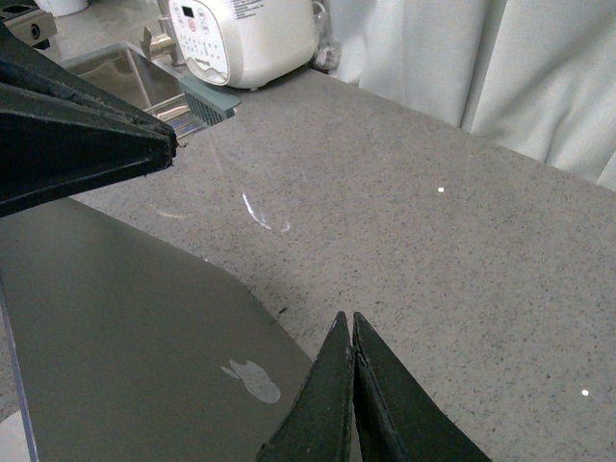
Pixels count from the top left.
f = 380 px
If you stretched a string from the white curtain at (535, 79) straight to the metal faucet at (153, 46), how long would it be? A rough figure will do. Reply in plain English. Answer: My estimate is 68 cm.
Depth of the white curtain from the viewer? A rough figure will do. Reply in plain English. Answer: About 42 cm.
